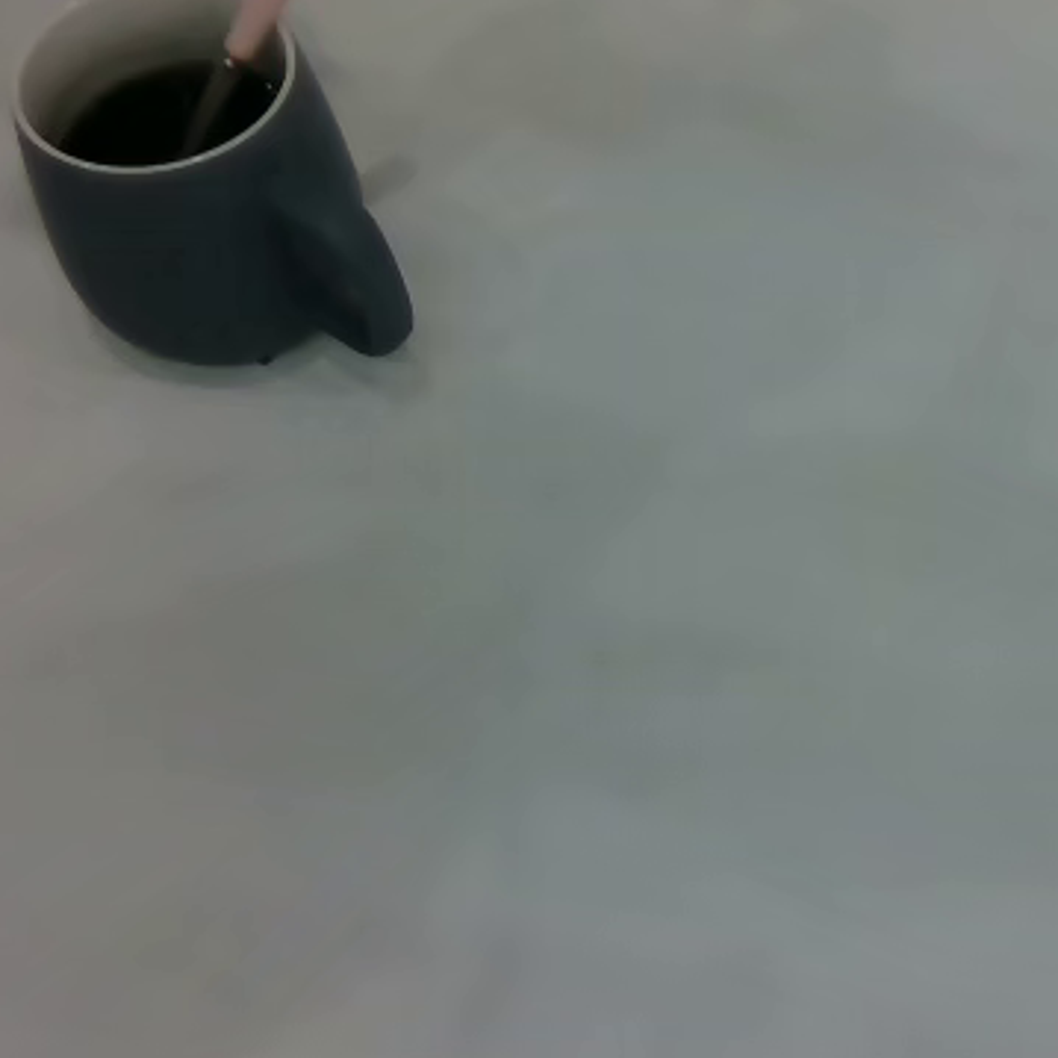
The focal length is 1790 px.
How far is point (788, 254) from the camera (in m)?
0.614
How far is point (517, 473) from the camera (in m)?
0.565
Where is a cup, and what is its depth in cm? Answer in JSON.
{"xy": [234, 251], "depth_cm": 53.0}
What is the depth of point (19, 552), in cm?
54.7
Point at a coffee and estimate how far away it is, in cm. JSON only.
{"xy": [137, 125], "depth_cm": 56.5}
